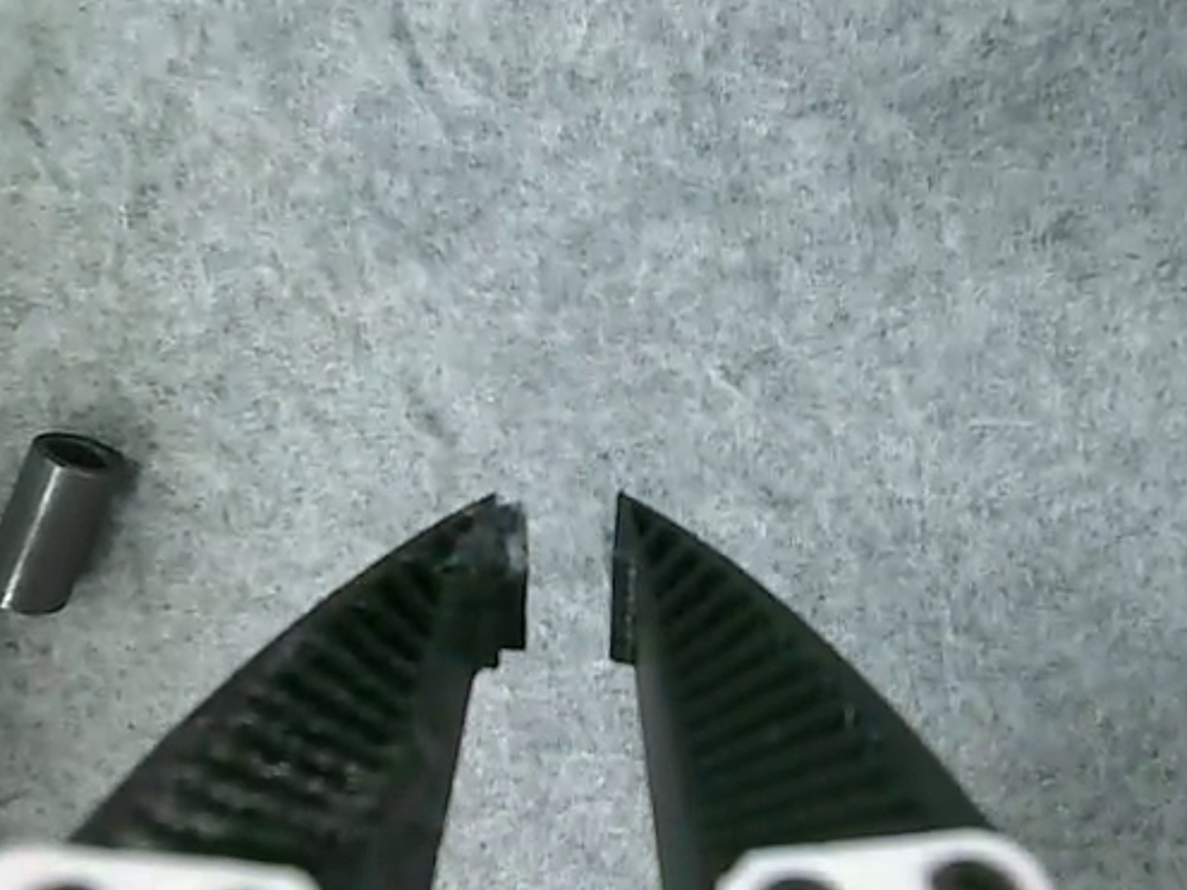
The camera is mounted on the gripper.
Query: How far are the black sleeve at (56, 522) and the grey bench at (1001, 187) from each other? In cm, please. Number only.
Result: 19.6
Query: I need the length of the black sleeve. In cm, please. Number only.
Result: 3.8
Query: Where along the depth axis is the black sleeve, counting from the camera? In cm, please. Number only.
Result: 21.8
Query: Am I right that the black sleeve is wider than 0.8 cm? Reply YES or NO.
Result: YES
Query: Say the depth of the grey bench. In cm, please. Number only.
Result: 20.6
